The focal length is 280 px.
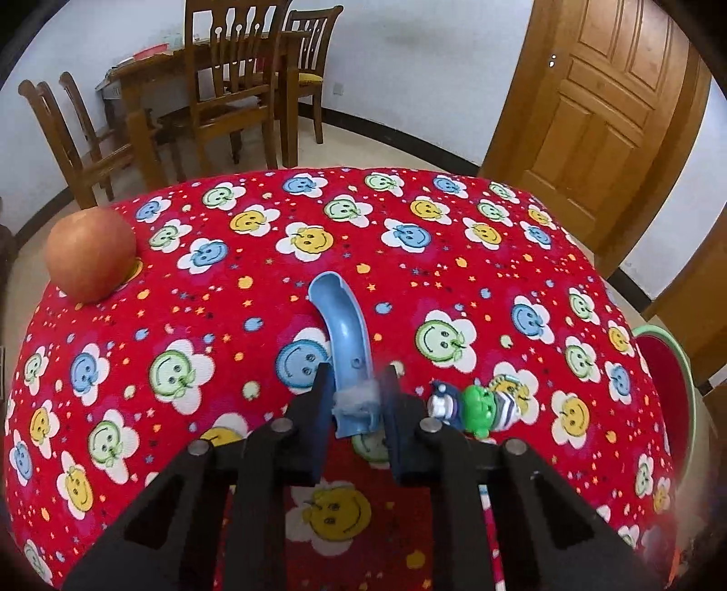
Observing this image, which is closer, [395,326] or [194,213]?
[395,326]

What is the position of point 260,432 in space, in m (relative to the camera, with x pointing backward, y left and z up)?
(-0.072, 0.029, -0.038)

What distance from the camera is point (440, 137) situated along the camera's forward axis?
4.582ft

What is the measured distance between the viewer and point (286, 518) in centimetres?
8.7

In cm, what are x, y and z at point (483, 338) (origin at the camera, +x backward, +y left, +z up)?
(-15.1, -7.2, -2.2)

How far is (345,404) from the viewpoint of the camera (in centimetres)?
11.0

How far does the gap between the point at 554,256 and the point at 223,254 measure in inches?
10.95

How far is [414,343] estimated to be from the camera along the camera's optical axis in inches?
5.68

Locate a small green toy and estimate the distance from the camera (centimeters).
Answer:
(477, 406), 10.9 centimeters

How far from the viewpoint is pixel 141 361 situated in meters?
0.12

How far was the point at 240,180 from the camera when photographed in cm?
22.4

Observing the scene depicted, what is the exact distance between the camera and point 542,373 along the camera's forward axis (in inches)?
5.51

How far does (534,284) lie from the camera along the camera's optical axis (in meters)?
0.19

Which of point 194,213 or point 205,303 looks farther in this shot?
point 194,213

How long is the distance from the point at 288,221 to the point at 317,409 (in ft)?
0.48

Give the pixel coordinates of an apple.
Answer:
(91,255)

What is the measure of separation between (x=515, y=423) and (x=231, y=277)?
0.601 feet

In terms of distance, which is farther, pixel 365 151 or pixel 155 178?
pixel 365 151
